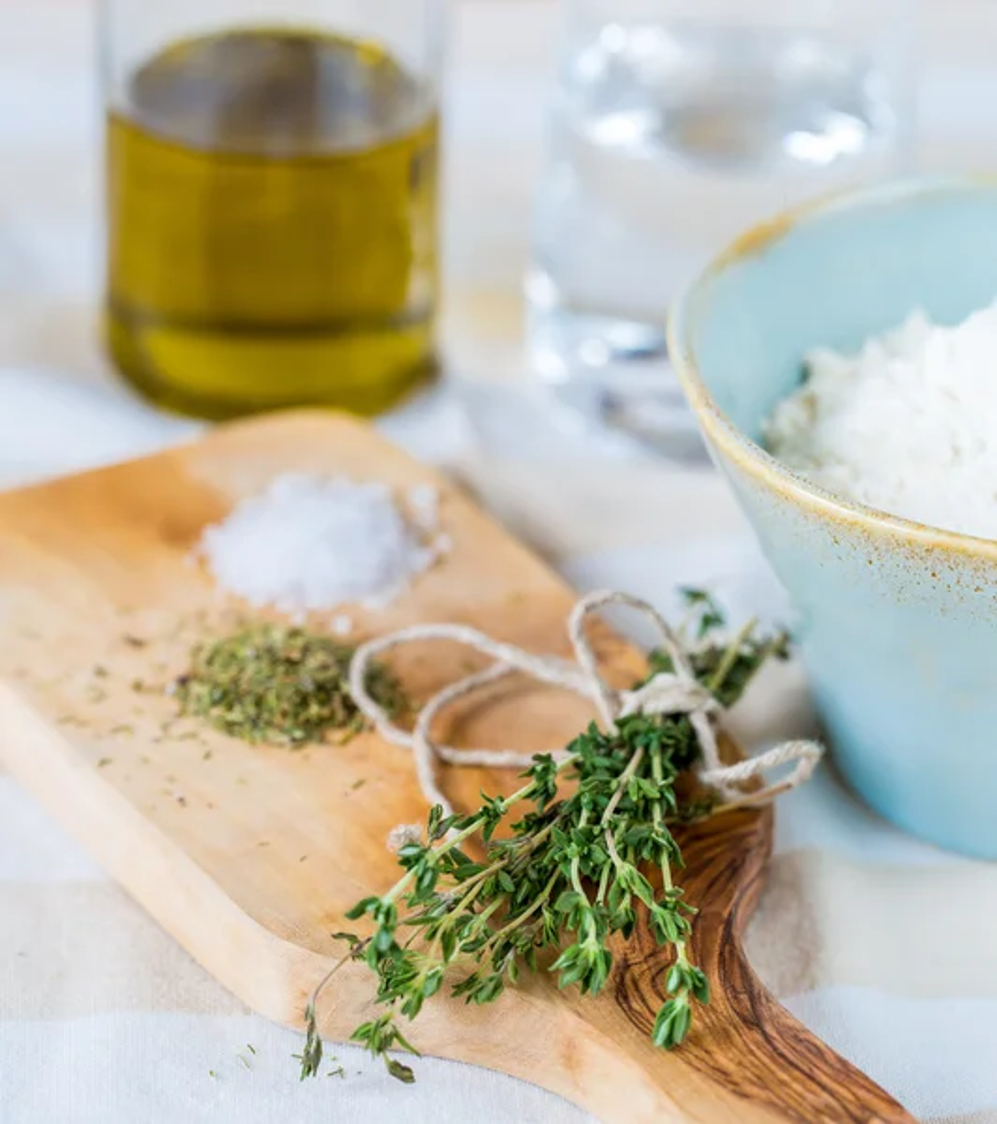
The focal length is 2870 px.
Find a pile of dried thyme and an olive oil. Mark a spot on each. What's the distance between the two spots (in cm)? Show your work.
Pile of dried thyme: pixel (278, 686), depth ≈ 54.2 cm
Olive oil: pixel (272, 223), depth ≈ 64.6 cm
Difference in the image plane ≈ 10.0 cm
Depth difference = 64.6 - 54.2 = 10.4 cm
Distance = √(difference in the image plane² + depth difference²) = √(10.0² + 10.4²) = 14.4 cm
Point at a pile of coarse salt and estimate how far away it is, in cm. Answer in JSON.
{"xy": [323, 544], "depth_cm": 58.3}
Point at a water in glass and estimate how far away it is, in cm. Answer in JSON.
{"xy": [677, 188], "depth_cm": 66.5}
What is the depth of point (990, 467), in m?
0.515
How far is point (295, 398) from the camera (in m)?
0.667
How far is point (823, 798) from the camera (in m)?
0.553
